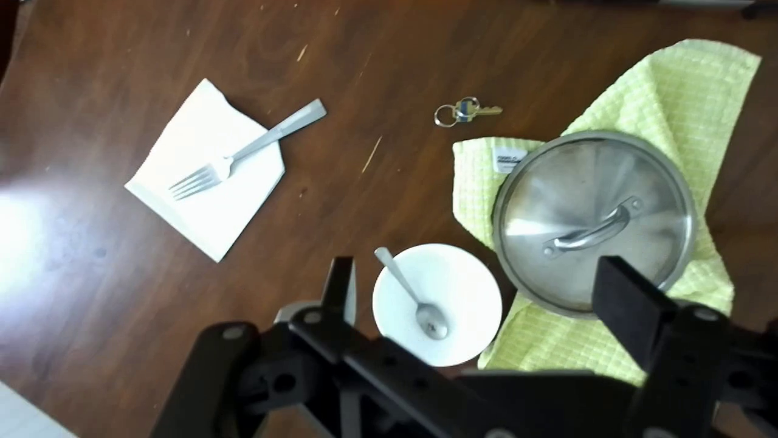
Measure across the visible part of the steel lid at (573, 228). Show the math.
Real size ≈ 19.1 cm
Opposite edges: (499, 257), (686, 185)
Apparent size = √((686 - 499)² + (257 - 185)²) = 200 px
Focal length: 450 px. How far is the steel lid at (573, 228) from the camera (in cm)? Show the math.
Distance = focal length × real size / apparent size = 450 × 19.1 / 200 = 43.0 cm
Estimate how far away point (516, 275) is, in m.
0.470
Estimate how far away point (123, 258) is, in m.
0.565
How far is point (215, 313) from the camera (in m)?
0.556
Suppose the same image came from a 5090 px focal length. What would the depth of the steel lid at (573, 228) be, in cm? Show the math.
Distance = focal length × real size / apparent size = 5090 × 19.1 / 200 = 486.1 cm
